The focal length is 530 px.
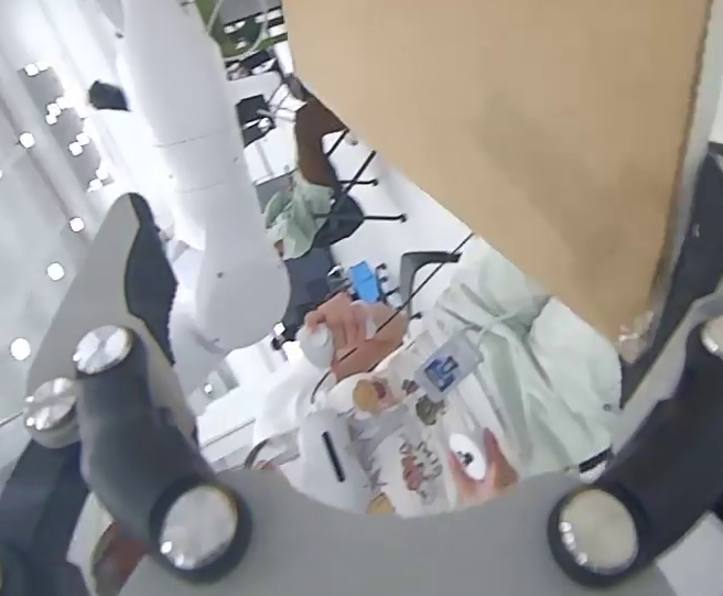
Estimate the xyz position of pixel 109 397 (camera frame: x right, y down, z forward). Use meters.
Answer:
(-0.035, 0.013, 0.080)

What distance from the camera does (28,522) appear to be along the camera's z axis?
0.080 metres

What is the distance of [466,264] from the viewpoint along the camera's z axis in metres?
0.931

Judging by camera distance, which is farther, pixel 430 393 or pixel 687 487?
pixel 430 393

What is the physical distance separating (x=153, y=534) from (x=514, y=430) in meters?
0.848

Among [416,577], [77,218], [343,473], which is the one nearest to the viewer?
[416,577]

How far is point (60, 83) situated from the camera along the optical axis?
6383mm

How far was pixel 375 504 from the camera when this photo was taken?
0.919m

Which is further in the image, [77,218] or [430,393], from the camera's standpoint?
[77,218]

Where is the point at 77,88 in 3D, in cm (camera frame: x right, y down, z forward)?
(-360.4, -255.6, 638.4)

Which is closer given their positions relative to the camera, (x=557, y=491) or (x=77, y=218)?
(x=557, y=491)

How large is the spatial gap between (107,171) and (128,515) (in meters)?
7.709

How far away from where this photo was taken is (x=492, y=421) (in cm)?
87.6

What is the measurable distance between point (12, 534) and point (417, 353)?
3.000 feet

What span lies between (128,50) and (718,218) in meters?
0.443

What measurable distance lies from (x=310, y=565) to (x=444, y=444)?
0.883 metres

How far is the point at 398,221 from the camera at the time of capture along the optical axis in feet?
11.248

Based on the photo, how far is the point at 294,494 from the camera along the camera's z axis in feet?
0.228

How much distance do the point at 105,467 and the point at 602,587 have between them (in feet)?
0.198

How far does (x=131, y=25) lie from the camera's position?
0.385m

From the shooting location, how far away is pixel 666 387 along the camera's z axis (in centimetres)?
7.4

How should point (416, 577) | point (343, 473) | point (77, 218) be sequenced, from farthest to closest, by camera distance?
point (77, 218) → point (343, 473) → point (416, 577)

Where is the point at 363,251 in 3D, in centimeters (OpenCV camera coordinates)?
(-2.9, -36.6, 433.1)
